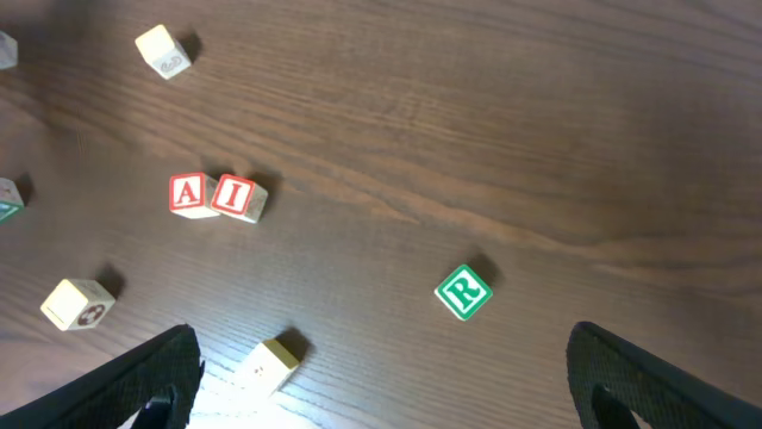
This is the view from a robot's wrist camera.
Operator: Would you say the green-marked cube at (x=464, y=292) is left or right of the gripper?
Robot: right
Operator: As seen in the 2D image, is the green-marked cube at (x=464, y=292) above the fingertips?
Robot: yes
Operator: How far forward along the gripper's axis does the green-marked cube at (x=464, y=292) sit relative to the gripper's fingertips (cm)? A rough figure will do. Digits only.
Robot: 16
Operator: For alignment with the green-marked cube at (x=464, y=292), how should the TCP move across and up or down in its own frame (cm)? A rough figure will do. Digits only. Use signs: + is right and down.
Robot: 6, 10
